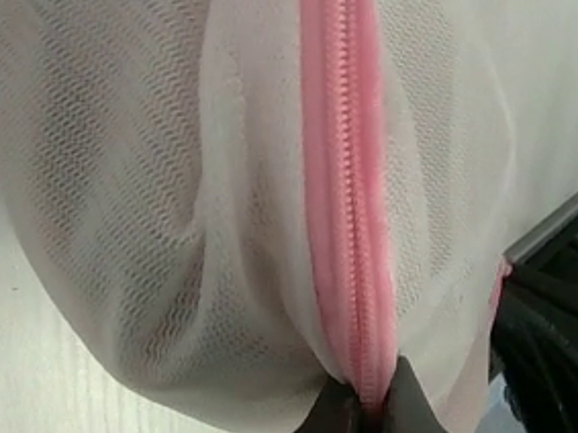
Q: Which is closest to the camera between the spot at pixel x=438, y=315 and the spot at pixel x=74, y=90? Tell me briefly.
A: The nearer one is the spot at pixel x=74, y=90.
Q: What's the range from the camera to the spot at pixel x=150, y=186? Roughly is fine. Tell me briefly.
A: Its depth is about 0.13 meters.
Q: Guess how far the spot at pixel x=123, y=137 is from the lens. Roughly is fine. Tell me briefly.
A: Close to 0.13 meters.
